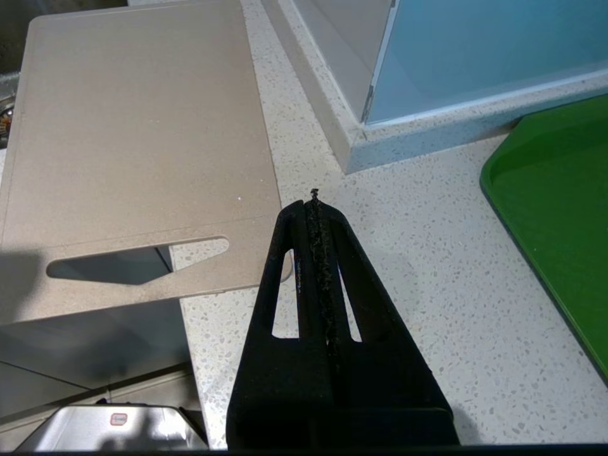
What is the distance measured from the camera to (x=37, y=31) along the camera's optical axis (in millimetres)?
443

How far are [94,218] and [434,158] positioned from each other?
308 millimetres

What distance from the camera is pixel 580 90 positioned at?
1.253 ft

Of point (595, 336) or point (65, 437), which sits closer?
point (595, 336)

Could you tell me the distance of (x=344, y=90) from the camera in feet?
1.122

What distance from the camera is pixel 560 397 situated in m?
0.292

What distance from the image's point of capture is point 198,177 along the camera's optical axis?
1.177 ft

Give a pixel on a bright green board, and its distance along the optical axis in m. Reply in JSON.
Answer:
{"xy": [593, 222], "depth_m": 0.363}

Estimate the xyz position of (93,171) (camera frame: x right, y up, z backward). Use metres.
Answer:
(-0.193, 0.052, -0.358)

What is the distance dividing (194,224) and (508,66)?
0.284 m

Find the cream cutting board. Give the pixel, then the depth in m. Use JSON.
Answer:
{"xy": [130, 140], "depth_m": 0.374}

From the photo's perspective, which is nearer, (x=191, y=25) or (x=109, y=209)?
(x=109, y=209)

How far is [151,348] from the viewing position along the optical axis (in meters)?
0.788

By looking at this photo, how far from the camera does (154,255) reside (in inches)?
13.08

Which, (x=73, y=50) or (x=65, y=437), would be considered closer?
(x=73, y=50)

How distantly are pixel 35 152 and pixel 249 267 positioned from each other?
23.8 centimetres

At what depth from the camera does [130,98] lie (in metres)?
0.398

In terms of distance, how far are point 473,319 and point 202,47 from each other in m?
0.373

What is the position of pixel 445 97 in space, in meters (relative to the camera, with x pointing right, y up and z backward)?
(0.116, 0.107, -0.345)
